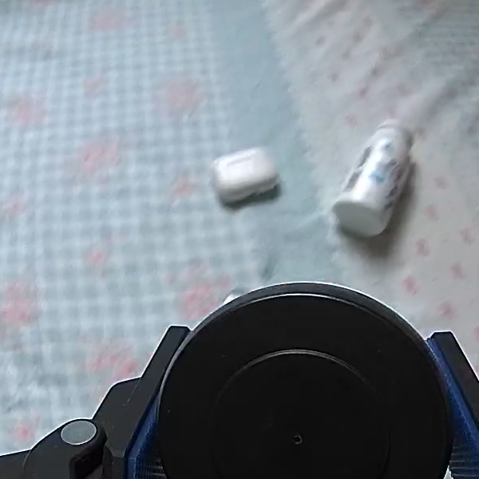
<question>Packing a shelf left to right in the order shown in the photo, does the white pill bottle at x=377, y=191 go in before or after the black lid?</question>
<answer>After.</answer>
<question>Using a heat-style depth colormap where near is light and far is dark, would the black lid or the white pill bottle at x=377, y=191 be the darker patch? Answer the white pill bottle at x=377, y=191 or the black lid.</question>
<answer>The white pill bottle.</answer>
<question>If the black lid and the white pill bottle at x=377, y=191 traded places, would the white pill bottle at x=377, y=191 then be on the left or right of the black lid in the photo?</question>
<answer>Left.</answer>
